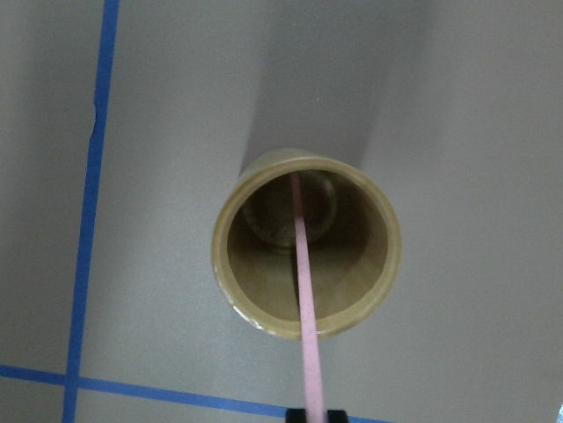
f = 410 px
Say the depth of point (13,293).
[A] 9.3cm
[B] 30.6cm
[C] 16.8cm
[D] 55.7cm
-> B
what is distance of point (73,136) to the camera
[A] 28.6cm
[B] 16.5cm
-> A
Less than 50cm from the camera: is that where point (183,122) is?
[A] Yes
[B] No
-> A
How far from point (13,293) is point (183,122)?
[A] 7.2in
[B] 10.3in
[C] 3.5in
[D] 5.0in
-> A
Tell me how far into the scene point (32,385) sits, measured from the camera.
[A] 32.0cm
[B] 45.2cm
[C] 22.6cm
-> A
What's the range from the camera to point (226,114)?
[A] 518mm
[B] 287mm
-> B
